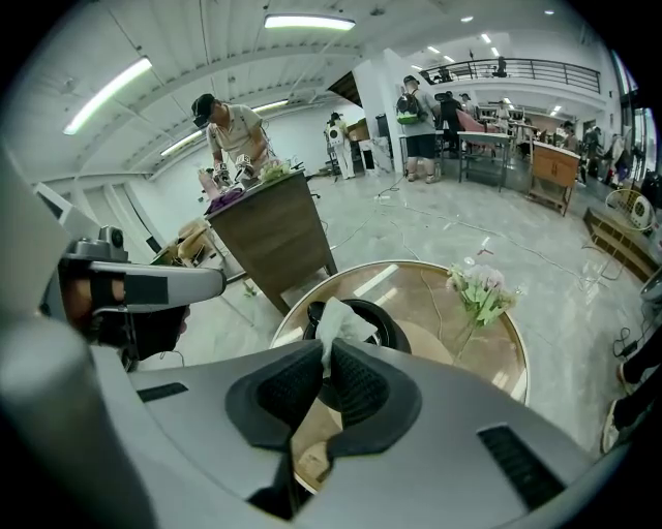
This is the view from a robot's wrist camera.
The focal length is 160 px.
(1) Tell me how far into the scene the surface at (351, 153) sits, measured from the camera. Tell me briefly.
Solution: It's roughly 309 cm from the lens.
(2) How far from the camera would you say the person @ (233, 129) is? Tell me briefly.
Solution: It's about 87 cm away.
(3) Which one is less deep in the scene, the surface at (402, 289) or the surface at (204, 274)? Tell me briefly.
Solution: It's the surface at (204, 274).
